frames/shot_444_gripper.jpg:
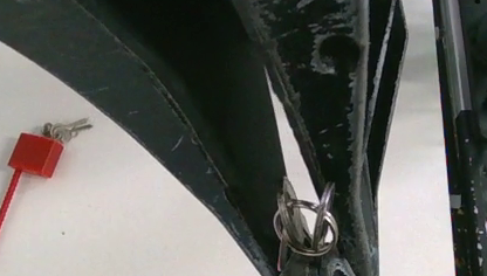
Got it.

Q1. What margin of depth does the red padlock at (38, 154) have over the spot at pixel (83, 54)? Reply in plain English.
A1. The range offset of the red padlock at (38, 154) beyond the spot at pixel (83, 54) is 0.363 metres.

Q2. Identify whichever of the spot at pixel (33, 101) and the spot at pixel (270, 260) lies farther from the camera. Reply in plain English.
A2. Of the spot at pixel (33, 101) and the spot at pixel (270, 260), the camera is farther from the spot at pixel (33, 101).

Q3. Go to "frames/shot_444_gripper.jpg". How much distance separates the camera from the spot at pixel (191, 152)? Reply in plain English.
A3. From the lens, the spot at pixel (191, 152) is about 0.113 metres away.

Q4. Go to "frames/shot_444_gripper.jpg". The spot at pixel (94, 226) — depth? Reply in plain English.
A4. Along the camera's viewing axis, the spot at pixel (94, 226) is 0.444 metres out.

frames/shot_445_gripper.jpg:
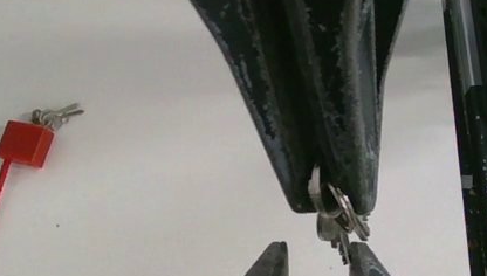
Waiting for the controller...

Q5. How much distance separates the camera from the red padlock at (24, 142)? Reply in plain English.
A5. Looking through the camera, the red padlock at (24, 142) is about 0.435 metres away.

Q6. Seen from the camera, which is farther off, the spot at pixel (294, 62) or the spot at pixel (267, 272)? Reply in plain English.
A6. In this photo, of the spot at pixel (294, 62) and the spot at pixel (267, 272), the more distant one is the spot at pixel (267, 272).

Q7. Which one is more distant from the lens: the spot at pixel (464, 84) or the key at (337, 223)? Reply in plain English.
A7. Of the spot at pixel (464, 84) and the key at (337, 223), the camera is farther from the spot at pixel (464, 84).

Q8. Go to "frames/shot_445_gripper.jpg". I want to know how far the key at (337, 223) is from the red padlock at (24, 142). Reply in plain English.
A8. A string stretched from the key at (337, 223) to the red padlock at (24, 142) would measure 0.379 metres.

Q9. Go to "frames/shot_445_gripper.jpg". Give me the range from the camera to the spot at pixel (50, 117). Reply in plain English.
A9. Looking through the camera, the spot at pixel (50, 117) is about 0.453 metres away.

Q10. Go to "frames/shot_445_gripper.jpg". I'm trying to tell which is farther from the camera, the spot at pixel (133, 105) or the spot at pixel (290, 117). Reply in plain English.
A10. Checking the spot at pixel (133, 105) against the spot at pixel (290, 117), the farther from the camera turns out to be the spot at pixel (133, 105).

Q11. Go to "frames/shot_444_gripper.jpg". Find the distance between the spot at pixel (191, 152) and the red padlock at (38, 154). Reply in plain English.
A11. Between the spot at pixel (191, 152) and the red padlock at (38, 154), the distance is 0.380 metres.

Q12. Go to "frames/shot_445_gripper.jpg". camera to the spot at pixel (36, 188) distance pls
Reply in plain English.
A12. From where the picture was taken, the spot at pixel (36, 188) is about 0.435 metres away.

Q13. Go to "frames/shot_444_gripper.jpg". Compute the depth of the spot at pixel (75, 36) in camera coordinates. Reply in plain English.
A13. As far as I can tell, the spot at pixel (75, 36) is 0.091 metres from the camera.

